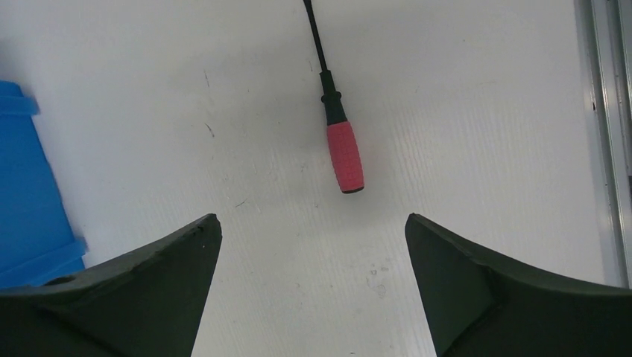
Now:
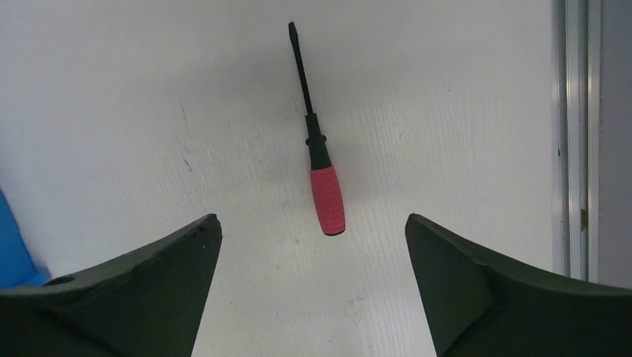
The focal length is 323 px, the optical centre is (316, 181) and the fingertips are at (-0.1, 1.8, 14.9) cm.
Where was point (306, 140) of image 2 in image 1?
[321, 97]
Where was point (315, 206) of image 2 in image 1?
[332, 162]
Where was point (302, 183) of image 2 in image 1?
[320, 142]
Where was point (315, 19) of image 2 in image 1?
out of view
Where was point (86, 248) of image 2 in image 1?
[118, 217]
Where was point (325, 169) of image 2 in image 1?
[340, 124]
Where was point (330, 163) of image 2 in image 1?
[345, 118]
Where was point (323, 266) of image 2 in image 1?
[344, 231]
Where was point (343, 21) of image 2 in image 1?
out of view
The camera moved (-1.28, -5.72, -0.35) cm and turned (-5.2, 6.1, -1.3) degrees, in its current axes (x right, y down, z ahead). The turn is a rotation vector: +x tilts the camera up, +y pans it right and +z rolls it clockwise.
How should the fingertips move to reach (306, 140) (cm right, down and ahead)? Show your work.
Match in image 1: (321, 97)
Lens distortion: small
Corrected for the turn = (321, 97) rotated by (5.2, -6.1, 1.3) degrees = (288, 64)
Shift in y = 64 − 140 = -76 px
Pixels from centre = 64 − 181 = -117 px
Depth = (focal length × move down − pixels from centre × move ahead) ÷ shift = (323 × (-5.72) − (-117) × (-0.35)) ÷ (-76) = (-1847.56 − 40.95) ÷ (-76) = -1888.51 ÷ (-76) = 24.8 cm
Right of the camera = (x − centre x) × depth ÷ focal length = (306 − 316) × 24.8 ÷ 323 = -0.8 cm
Down from the camera = (y − centre y) × depth ÷ focal length = (140 − 181) × 24.8 ÷ 323 = -3.1 cm
Offset = (right, down, depth) − fingertips = (-0.8, -3.1, 24.8) − (-0.1, 1.8, 14.9) = (-0.7, -4.9, 9.9) cm
Between the fingers? no
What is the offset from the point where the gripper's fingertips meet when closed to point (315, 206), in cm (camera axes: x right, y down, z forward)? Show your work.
Match in image 1: (332, 162)
Lens distortion: small
Corrected for the turn = (332, 162) rotated by (5.2, -6.1, 1.3) degrees = (298, 132)
Shift in y = 132 − 206 = -74 px
Pixels from centre = 132 − 181 = -49 px
Depth = (focal length × move down − pixels from centre × move ahead) ÷ shift = (323 × (-5.72) − (-49) × (-0.35)) ÷ (-74) = (-1847.56 − 17.15) ÷ (-74) = -1864.71 ÷ (-74) = 25.2 cm
Right of the camera = (x − centre x) × depth ÷ focal length = (315 − 316) × 25.2 ÷ 323 = -0.1 cm
Down from the camera = (y − centre y) × depth ÷ focal length = (206 − 181) × 25.2 ÷ 323 = 2.0 cm
Offset = (right, down, depth) − fingertips = (-0.1, 2.0, 25.2) − (-0.1, 1.8, 14.9) = (0.0, 0.2, 10.3) cm
Between the fingers? no
